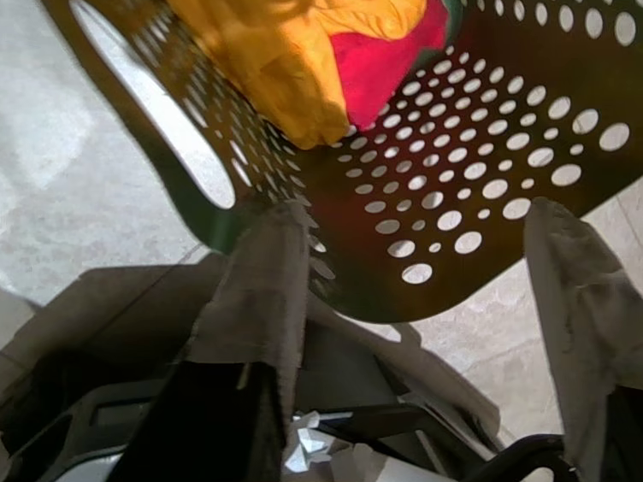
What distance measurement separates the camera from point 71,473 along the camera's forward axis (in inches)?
15.82

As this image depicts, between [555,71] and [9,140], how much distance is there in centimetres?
48.7

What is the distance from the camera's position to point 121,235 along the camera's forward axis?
0.603m

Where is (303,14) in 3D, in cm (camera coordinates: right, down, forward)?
(-1.1, -15.8, 38.6)

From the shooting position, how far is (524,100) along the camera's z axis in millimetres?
406

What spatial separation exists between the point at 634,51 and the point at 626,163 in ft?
0.250

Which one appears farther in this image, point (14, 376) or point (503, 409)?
point (503, 409)

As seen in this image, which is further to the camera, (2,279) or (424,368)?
(424,368)

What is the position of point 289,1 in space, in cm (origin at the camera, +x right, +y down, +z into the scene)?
(-2.1, -16.1, 37.3)

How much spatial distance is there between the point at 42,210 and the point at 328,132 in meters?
0.306

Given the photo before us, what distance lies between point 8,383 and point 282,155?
445mm

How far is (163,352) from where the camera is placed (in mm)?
674

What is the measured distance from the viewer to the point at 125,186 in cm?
58.0

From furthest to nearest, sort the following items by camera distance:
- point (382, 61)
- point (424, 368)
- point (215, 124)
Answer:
point (424, 368) > point (382, 61) > point (215, 124)

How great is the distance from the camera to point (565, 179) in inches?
13.53

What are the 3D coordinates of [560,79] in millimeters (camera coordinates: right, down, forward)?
(174, -118, 386)

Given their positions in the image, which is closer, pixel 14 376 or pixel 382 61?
pixel 382 61

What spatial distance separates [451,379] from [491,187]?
482mm

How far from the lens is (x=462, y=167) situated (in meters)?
0.404

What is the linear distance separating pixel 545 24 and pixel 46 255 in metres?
0.525

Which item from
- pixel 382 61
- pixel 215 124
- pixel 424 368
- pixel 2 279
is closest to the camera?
pixel 215 124

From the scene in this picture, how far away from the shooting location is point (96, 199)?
22.89 inches

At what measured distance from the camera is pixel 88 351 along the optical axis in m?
0.657
